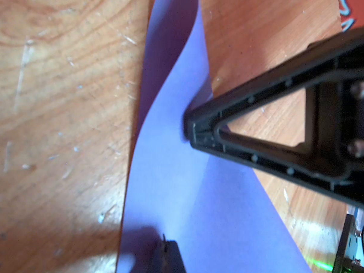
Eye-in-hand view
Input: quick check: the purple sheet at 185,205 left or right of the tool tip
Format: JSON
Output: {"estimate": "right"}
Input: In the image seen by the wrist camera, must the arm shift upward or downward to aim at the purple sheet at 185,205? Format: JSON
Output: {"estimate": "up"}
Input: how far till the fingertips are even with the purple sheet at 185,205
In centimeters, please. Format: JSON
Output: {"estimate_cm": 1.7}
